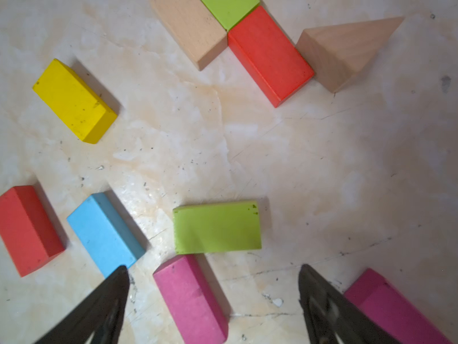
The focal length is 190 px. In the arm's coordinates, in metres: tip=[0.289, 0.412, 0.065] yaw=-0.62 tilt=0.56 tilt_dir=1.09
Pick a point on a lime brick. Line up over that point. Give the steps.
Lime brick: pixel (221, 227)
Spot straight below the gripper: (216, 253)
Error right in the picture ≈ 0.004 m
Error up in the picture ≈ 0.017 m
Picture right, in the arm's axes = (cos(yaw), sin(yaw)) = (cos(-0.62), sin(-0.62)) = (0.814, -0.581)
Picture up, in the arm's axes = (-sin(yaw), cos(yaw)) = (0.581, 0.814)
Move = error right * picture right + error up * picture up = 0.004 * (0.814, -0.581) + 0.017 * (0.581, 0.814) = (0.013, 0.012) m
Target = tip + move = (0.289, 0.412) + (0.013, 0.012) = (0.302, 0.424) m
Distance to move = sqrt(0.013^2 + 0.012^2) = 0.018 m
Lined up before the move (within 0.02 m)? 0.018 < 0.02, so yes
